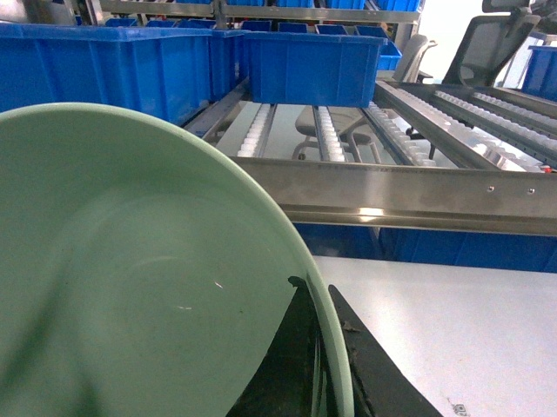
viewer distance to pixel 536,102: 1128 millimeters
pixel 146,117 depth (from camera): 63 millimeters
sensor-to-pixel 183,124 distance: 706 millimeters
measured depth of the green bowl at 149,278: 113 millimeters
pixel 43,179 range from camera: 89 millimeters
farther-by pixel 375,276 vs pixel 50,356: 468 millimeters
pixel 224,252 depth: 107 millimeters
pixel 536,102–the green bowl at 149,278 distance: 1385 millimeters
